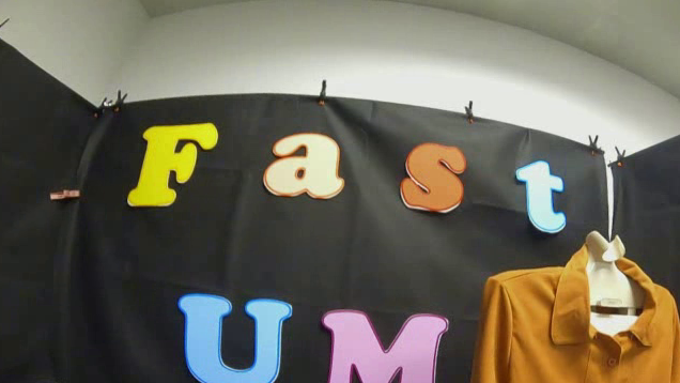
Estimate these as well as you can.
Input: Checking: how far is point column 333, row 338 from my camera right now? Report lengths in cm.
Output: The distance from the camera to point column 333, row 338 is 87 cm.
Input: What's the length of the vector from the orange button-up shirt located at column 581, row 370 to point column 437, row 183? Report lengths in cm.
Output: Taking depth into account, the orange button-up shirt located at column 581, row 370 and point column 437, row 183 are 80 cm apart.
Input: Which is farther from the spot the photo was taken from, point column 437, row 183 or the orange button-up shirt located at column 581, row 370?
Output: Checking point column 437, row 183 against the orange button-up shirt located at column 581, row 370, the farther from the camera turns out to be point column 437, row 183.
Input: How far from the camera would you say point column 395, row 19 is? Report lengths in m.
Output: The camera is separated from point column 395, row 19 by 1.44 m.
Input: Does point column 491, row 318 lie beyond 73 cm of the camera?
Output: no
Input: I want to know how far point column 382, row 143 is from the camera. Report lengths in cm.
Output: The z-distance from the camera to point column 382, row 143 is 112 cm.
